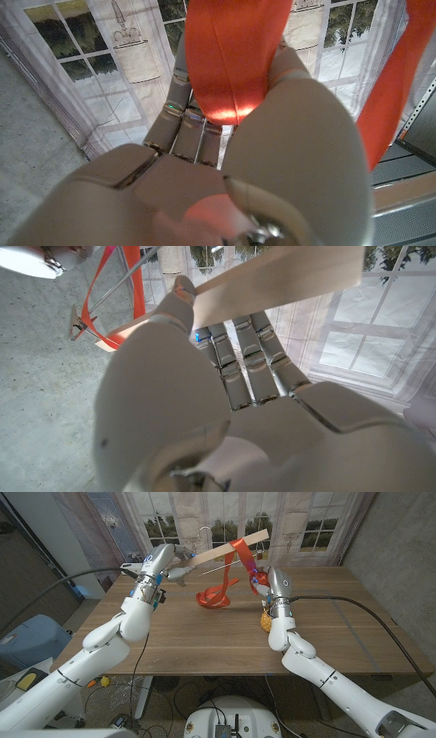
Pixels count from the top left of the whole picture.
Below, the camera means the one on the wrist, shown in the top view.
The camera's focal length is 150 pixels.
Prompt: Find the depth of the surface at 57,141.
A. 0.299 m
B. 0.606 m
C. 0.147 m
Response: B. 0.606 m

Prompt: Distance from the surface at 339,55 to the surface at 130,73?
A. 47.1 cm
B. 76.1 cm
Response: B. 76.1 cm

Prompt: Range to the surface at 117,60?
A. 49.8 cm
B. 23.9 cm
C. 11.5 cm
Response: A. 49.8 cm

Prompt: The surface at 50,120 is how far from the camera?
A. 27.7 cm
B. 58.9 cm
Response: B. 58.9 cm

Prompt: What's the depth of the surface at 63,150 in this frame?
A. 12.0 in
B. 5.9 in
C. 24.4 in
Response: C. 24.4 in

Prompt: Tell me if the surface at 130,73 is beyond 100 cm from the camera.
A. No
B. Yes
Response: A. No

